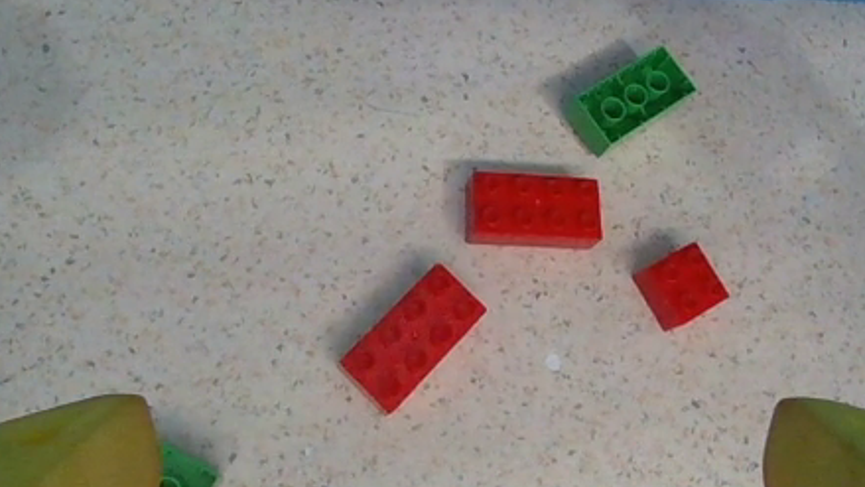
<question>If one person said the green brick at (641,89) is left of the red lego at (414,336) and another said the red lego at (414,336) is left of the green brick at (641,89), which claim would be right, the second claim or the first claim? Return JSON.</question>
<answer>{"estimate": "the second claim"}</answer>
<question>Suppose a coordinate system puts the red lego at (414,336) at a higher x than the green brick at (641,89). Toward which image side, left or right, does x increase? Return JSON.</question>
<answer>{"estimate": "left"}</answer>
